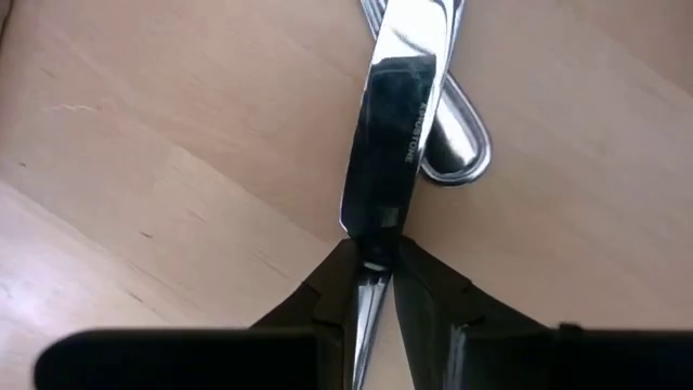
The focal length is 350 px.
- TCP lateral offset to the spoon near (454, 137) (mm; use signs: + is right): +21
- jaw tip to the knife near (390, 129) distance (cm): 3.8
